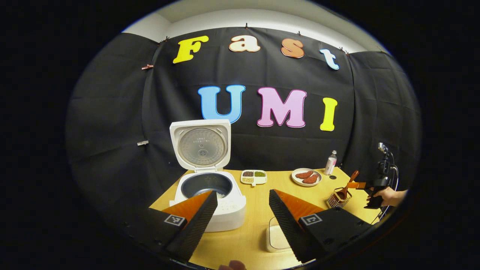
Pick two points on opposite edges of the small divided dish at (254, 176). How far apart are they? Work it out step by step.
Physical size ≈ 16.2 cm
Edge pixels: (240, 178), (267, 178)
Apparent size = 267 - 240 = 27 px
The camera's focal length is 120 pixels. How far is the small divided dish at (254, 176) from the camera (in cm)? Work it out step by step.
Distance = focal length × physical size / apparent size = 120 × 16.2 / 27 = 72.0 cm
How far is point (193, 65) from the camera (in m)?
0.708
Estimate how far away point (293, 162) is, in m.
0.827
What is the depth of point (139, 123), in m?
0.676
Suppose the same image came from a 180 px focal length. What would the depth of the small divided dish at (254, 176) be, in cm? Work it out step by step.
Distance = focal length × physical size / apparent size = 180 × 16.2 / 27 = 108.0 cm
